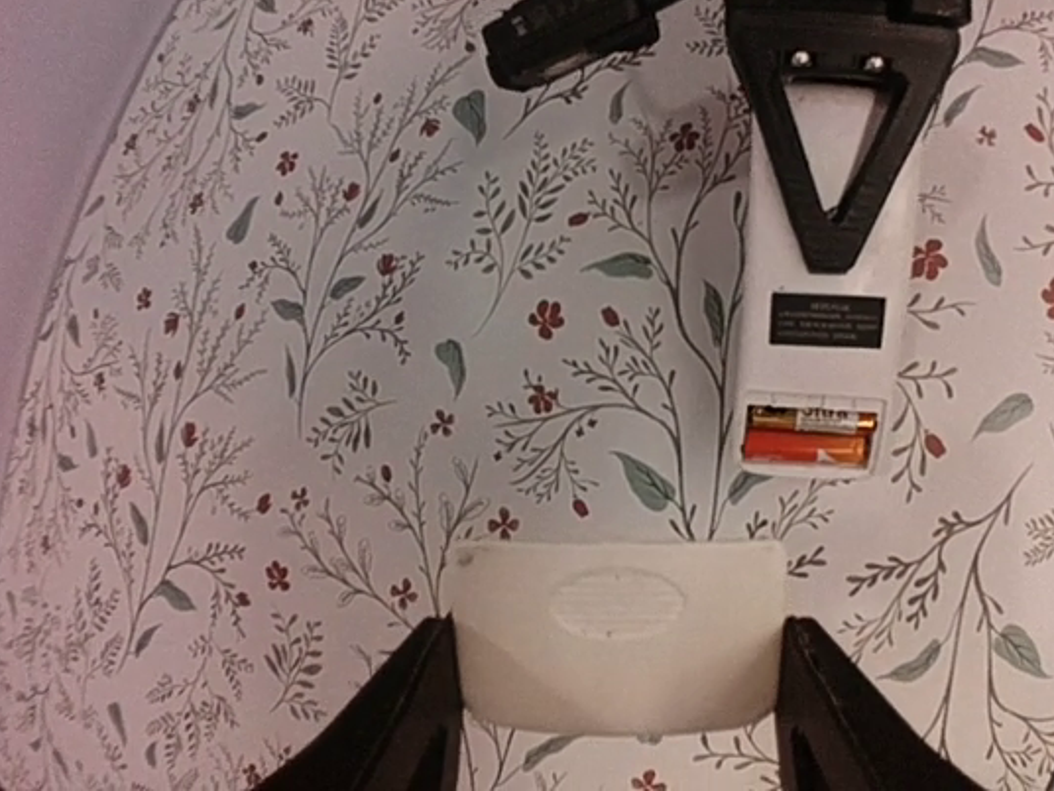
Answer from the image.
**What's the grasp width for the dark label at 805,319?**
approximately 0.7 inches

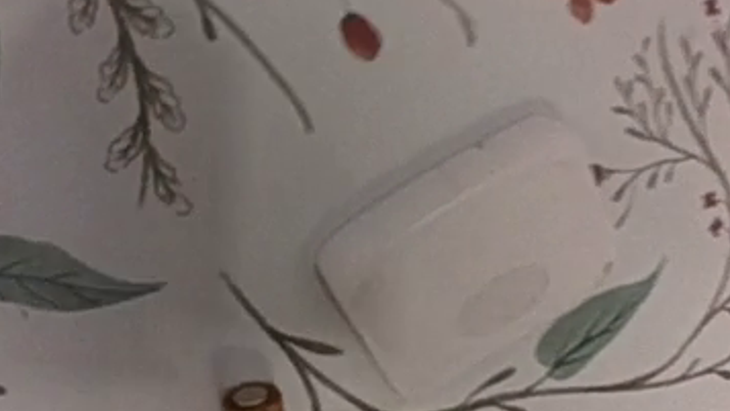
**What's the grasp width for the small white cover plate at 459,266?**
approximately 2.0 inches

